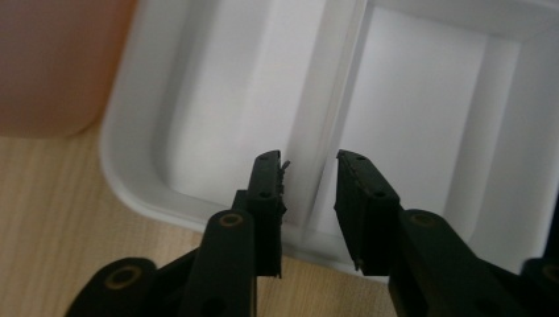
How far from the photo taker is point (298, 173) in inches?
5.09

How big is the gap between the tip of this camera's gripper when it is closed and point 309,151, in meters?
0.019

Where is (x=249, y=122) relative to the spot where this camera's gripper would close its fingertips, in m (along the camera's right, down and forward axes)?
(-0.023, -0.024, 0.017)

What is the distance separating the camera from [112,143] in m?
0.102

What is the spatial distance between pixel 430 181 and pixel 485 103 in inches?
1.70

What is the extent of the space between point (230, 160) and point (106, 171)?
1.92 inches

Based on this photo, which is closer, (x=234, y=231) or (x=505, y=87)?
(x=234, y=231)

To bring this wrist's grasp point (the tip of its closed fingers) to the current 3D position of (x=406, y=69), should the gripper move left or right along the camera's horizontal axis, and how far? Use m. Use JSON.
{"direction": "right", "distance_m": 0.048}

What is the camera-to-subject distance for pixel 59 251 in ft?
0.428

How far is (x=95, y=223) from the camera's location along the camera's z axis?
5.13 inches

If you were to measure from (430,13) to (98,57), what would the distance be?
144 mm

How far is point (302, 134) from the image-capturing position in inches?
5.11

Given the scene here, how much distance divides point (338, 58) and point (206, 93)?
6.2 cm

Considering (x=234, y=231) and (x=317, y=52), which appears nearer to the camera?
(x=234, y=231)

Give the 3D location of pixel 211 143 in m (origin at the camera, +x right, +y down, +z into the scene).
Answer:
(-0.031, -0.007, 0.130)

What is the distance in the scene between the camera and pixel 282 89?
5.14 inches

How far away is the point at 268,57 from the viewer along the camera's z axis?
131 millimetres

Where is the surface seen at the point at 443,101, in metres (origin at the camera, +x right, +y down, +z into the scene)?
(0.074, -0.026, 0.129)

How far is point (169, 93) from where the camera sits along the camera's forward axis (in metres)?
0.127

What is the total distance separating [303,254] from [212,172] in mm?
55

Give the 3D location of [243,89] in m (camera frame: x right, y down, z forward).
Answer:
(-0.017, -0.032, 0.131)

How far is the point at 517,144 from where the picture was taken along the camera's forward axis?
0.122 meters

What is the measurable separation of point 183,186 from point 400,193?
3.85 inches

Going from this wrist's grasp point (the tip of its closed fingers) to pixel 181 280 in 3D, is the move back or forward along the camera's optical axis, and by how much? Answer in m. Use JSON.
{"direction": "back", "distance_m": 0.050}
